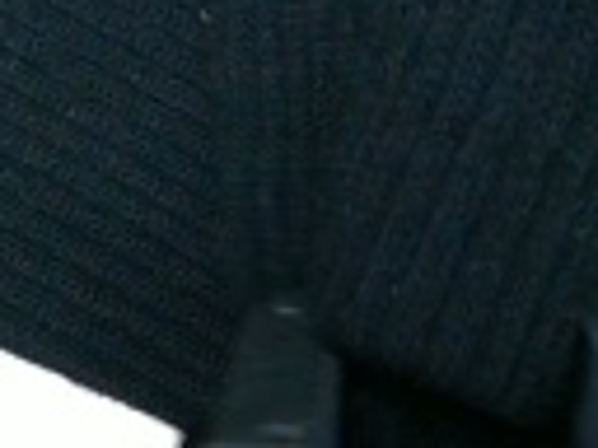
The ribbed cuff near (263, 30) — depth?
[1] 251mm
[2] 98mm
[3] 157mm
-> [2]
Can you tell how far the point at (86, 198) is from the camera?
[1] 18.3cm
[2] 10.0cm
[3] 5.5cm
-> [2]
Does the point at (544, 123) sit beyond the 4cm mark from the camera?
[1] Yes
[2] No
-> [1]
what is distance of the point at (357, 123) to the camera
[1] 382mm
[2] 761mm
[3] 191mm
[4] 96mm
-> [4]
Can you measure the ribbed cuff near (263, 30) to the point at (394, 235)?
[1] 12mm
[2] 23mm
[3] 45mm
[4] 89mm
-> [2]
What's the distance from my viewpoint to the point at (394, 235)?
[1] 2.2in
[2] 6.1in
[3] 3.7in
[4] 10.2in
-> [3]
